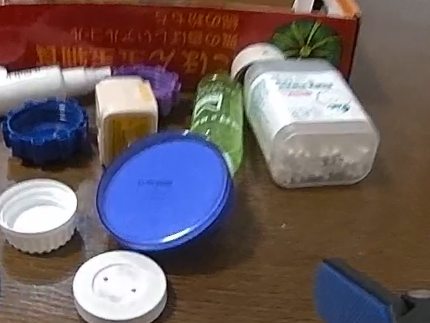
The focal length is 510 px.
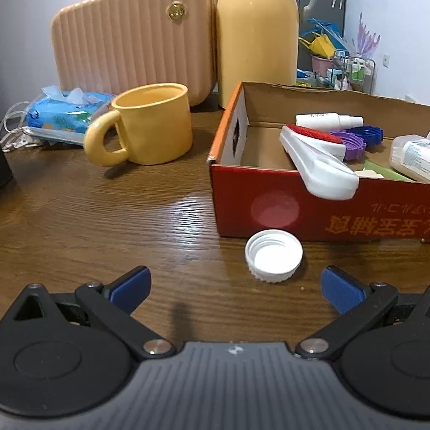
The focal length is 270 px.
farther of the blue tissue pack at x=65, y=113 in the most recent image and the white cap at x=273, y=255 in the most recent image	The blue tissue pack
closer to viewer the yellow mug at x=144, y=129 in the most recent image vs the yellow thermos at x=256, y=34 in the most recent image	The yellow mug
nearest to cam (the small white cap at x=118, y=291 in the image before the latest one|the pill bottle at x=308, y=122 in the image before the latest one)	The small white cap
